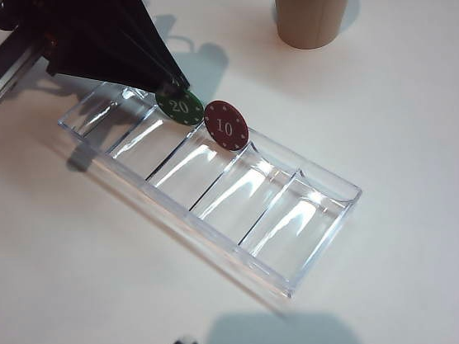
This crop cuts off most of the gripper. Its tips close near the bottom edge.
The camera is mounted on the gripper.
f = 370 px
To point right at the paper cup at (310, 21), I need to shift 7.2 centimetres to the right and 4.5 centimetres up.
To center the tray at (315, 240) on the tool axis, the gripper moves 6.6 centimetres to the right and 6.6 centimetres down.
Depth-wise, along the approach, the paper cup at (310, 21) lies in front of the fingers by 25.6 centimetres.
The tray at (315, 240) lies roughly 15.9 centimetres from the fingertips.
